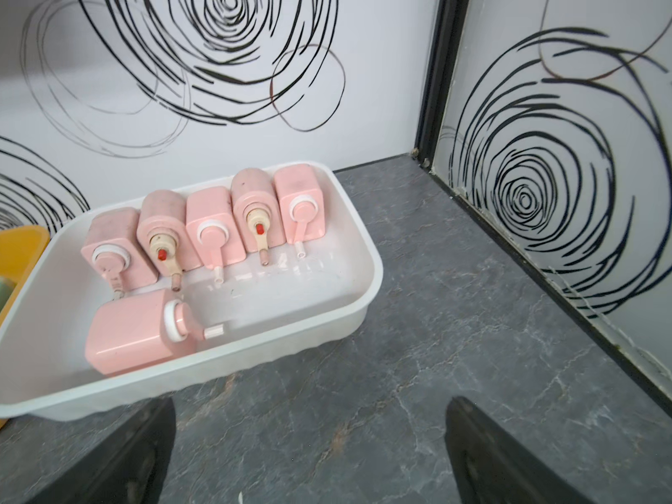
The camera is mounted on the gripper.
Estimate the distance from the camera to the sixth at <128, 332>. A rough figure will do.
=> 21cm
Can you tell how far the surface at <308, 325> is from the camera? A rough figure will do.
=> 23cm
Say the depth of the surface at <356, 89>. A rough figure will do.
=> 47cm
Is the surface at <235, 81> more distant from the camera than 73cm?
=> No
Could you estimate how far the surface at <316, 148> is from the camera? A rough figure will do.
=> 51cm
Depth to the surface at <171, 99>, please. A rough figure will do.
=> 40cm
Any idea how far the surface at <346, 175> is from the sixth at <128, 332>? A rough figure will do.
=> 38cm
